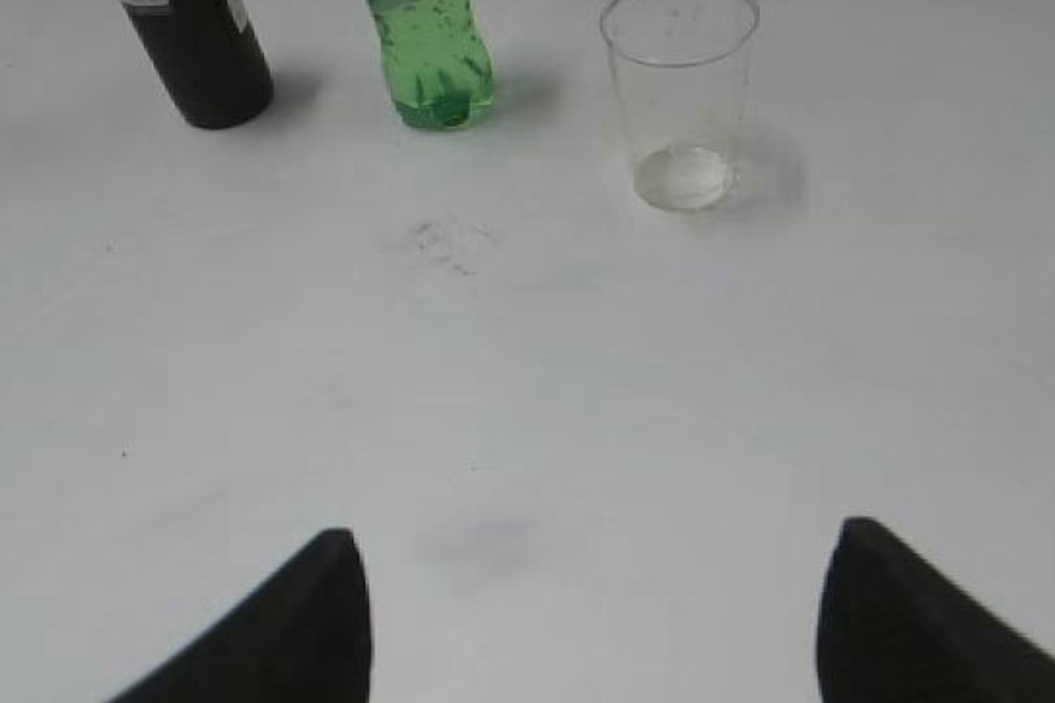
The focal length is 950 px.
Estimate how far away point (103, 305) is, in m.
0.48
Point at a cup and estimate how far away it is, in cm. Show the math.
Location: (677, 32)
Endpoints: (614, 82), (743, 102)
Apparent size = √((743 - 614)² + (102 - 82)²) = 131 px
Actual size ≈ 6.2 cm
Depth = focal length × actual size / apparent size = 950 × 6.2 / 131 = 45.0 cm
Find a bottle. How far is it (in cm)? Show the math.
Location: (189, 18)
Endpoints: (152, 59), (246, 17)
Apparent size = √((246 - 152)² + (59 - 17)²) = 103 px
Actual size ≈ 5.6 cm
Depth = focal length × actual size / apparent size = 950 × 5.6 / 103 = 51.7 cm
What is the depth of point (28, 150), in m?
0.57
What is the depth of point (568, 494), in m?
0.39
